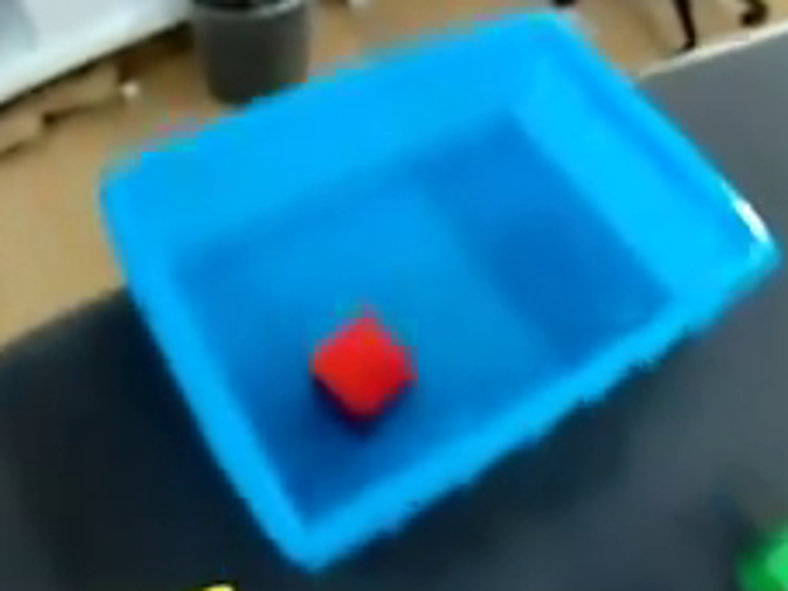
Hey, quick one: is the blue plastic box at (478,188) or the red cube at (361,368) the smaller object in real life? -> The red cube.
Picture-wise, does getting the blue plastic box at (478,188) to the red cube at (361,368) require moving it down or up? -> Down.
